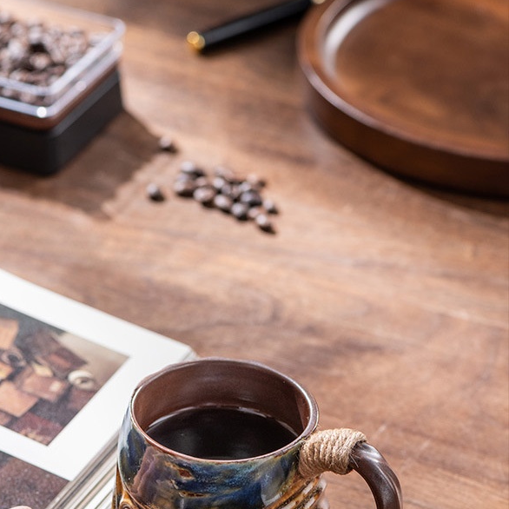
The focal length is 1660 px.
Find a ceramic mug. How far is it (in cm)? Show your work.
Position in the image: (234, 493)
Opposite edges: (115, 493), (399, 492)
Span in the image = √((399 − 115)² + (493 − 492)²) = 284 px
Actual span ≈ 12.2 cm
Distance from the camera = focal length × actual span / span in the image = 1660 × 12.2 / 284 = 71.3 cm
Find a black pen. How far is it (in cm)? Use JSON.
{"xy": [258, 19], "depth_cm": 108.5}
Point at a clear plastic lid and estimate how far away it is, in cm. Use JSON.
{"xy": [17, 53], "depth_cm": 96.7}
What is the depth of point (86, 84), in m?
0.969
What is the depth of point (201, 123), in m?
1.016
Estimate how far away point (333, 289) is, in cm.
90.2
